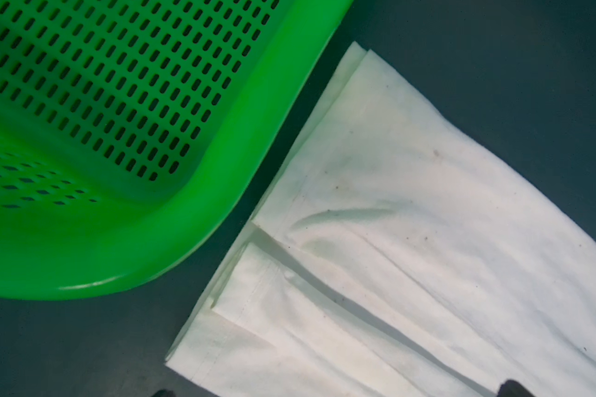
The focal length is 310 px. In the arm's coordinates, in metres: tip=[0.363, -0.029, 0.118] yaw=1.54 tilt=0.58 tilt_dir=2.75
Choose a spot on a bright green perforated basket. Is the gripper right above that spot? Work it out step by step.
Bright green perforated basket: pixel (104, 63)
Spot straight below the gripper: (289, 304)
Gap right in the picture ≈ -0.110 m
Gap up in the picture ≈ 0.137 m
Picture right, in the arm's axes = (cos(yaw), sin(yaw)) = (cos(1.54), sin(1.54)) = (0.031, 1.000)
Picture up, in the arm's axes = (-sin(yaw), cos(yaw)) = (-1.000, 0.031)
Move = gap right * picture right + gap up * picture up = -0.110 * (0.031, 1.000) + 0.137 * (-1.000, 0.031) = (-0.140, -0.106) m
Goal = tip + move = (0.363, -0.029) + (-0.140, -0.106) = (0.223, -0.135) m
Distance to move = sqrt((-0.140)^2 + (-0.106)^2) = 0.176 m
Lined up (within 0.02 m)? 0.176 >= 0.02, so no
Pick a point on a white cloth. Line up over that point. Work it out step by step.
White cloth: pixel (407, 282)
Spot straight below the gripper: (289, 304)
Gap right in the picture ≈ 0.082 m
Gap up in the picture ≈ 0.011 m
Picture right, in the arm's axes = (cos(yaw), sin(yaw)) = (cos(1.54), sin(1.54)) = (0.031, 1.000)
Picture up, in the arm's axes = (-sin(yaw), cos(yaw)) = (-1.000, 0.031)
Move = gap right * picture right + gap up * picture up = 0.082 * (0.031, 1.000) + 0.011 * (-1.000, 0.031) = (-0.008, 0.082) m
Goal = tip + move = (0.363, -0.029) + (-0.008, 0.082) = (0.355, 0.053) m
Distance to move = sqrt((-0.008)^2 + 0.082^2) = 0.082 m
Lined up already (within 0.02 m)? 0.082 >= 0.02, so no
